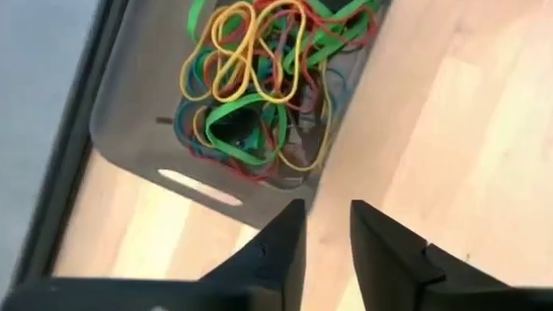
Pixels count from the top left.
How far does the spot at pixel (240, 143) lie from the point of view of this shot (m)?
Roughly 0.240 metres from the viewpoint.
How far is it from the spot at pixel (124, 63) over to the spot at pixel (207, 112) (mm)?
Best guess: 81 millimetres.
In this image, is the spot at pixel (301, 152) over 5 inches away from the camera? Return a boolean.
True
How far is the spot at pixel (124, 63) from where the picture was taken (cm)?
It's 26.1 centimetres away.
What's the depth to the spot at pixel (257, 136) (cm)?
Estimated at 23.6 centimetres.
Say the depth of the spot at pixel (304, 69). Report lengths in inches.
8.8 inches.
